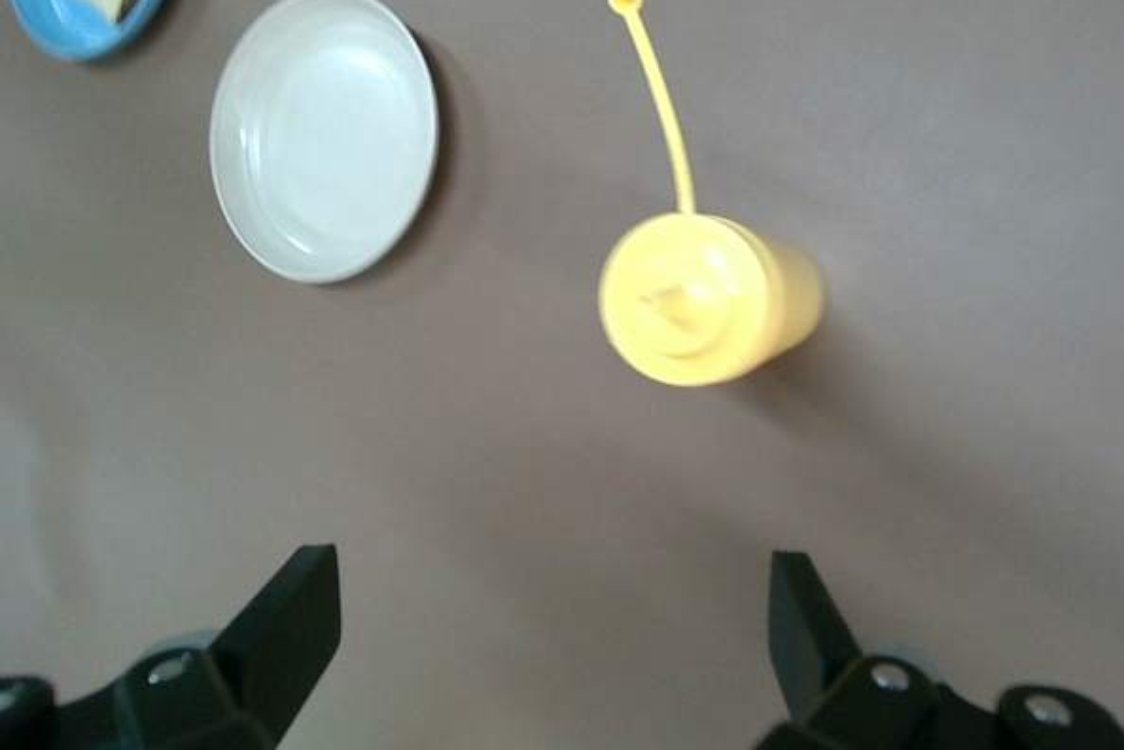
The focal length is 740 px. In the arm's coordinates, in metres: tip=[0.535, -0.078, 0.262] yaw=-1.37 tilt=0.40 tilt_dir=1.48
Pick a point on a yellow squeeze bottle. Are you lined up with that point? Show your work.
Yellow squeeze bottle: at (704, 296)
Spot straight below the gripper: (765, 401)
Gap right in the picture ≈ 0.010 m, after correcting for the viewing angle (in raw pixels, the point is left of the landing spot)
Gap up in the picture ≈ 0.059 m
Picture right, in the arm's axes = (cos(yaw), sin(yaw)) = (cos(-1.37), sin(-1.37)) = (0.199, -0.980)
Picture up, in the arm's axes = (-sin(yaw), cos(yaw)) = (0.980, 0.199)
Move = gap right · picture right + gap up · picture up = 0.010 · (0.199, -0.980) + 0.059 · (0.980, 0.199) = (0.060, 0.002) m
New position = tip + move = (0.535, -0.078) + (0.060, 0.002) = (0.595, -0.076) m
Distance to move = √(0.060² + 0.002²) = 0.060 m
Lined up (within 0.02 m)? 0.060 ≥ 0.02, so no
